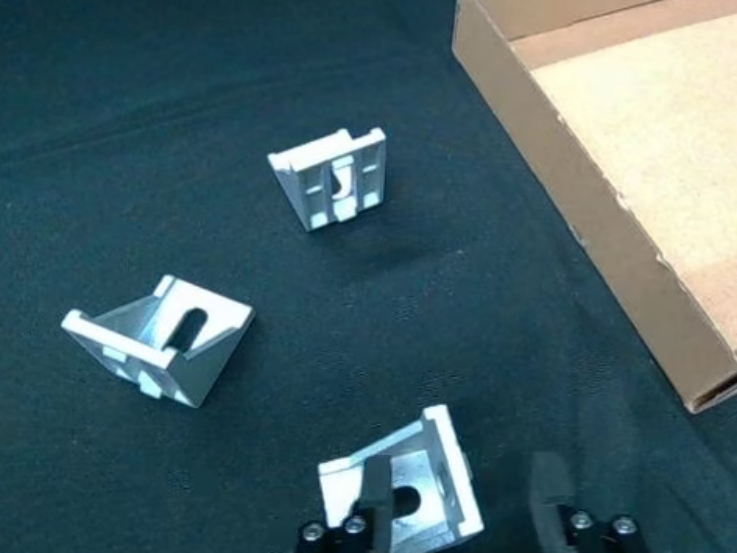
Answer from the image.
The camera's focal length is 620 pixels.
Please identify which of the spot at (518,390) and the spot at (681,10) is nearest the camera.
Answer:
the spot at (518,390)
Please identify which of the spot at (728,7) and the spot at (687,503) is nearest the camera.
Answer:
the spot at (687,503)
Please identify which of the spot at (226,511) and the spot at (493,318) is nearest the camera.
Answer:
the spot at (226,511)
